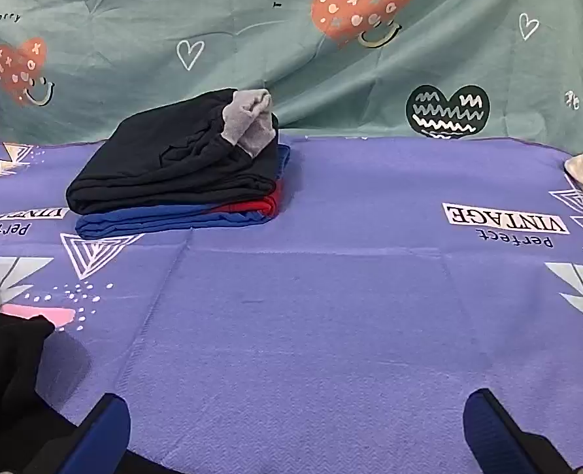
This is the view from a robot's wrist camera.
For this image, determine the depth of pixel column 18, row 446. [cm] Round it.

Roughly 18 centimetres.

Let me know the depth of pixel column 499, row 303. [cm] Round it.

31 centimetres, roughly.

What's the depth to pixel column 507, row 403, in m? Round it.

It's 0.21 metres away.

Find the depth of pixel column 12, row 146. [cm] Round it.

About 62 centimetres from the camera.

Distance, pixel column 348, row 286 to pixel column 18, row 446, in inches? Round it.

I'd say 11 inches.

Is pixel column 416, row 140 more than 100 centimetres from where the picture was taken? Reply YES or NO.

NO

